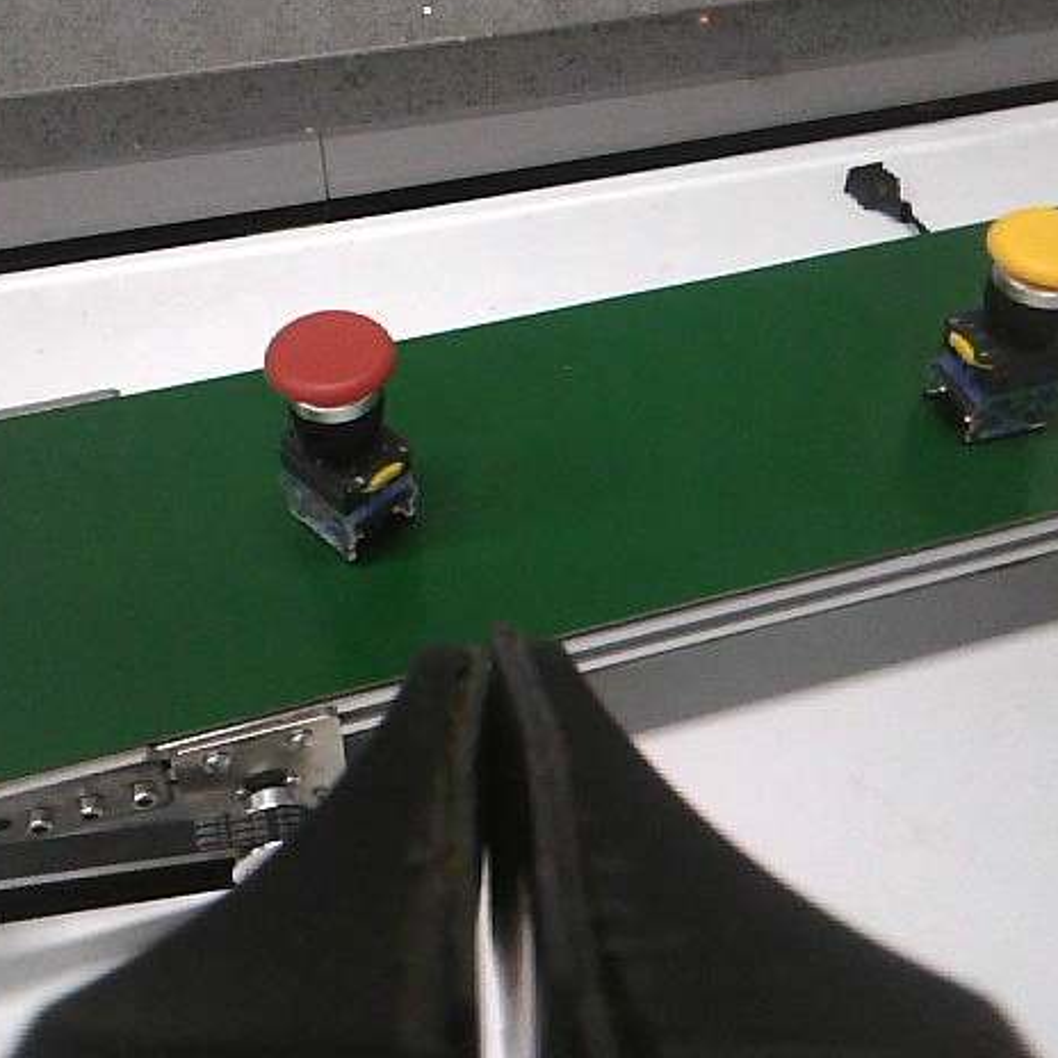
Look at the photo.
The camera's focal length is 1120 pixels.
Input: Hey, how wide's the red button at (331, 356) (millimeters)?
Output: 36 millimeters
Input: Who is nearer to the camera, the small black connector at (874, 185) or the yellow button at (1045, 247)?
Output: The yellow button
